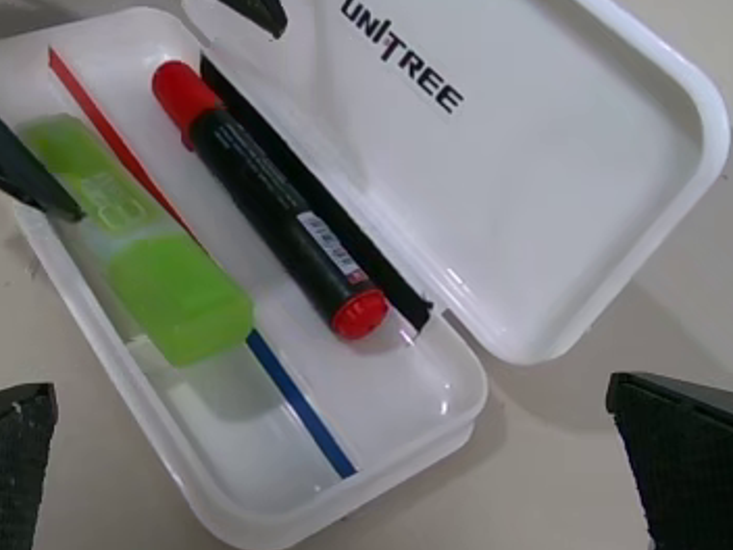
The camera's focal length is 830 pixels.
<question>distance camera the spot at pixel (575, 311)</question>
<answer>0.210 meters</answer>
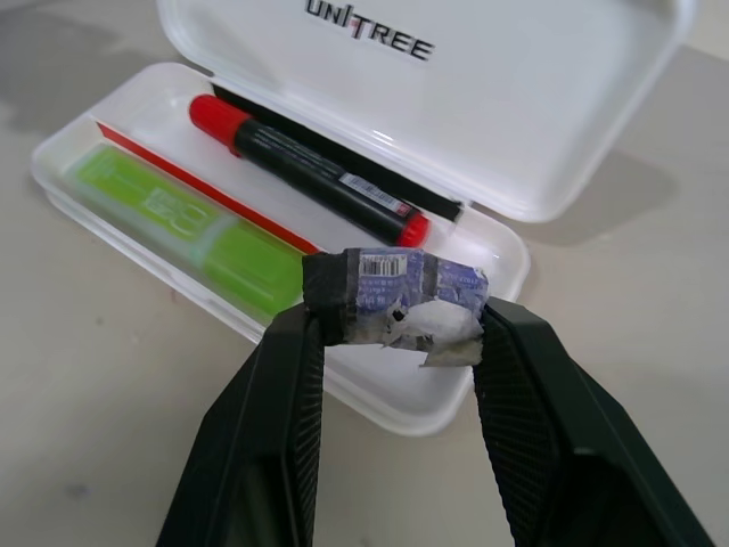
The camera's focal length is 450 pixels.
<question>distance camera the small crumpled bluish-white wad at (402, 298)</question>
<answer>0.084 meters</answer>
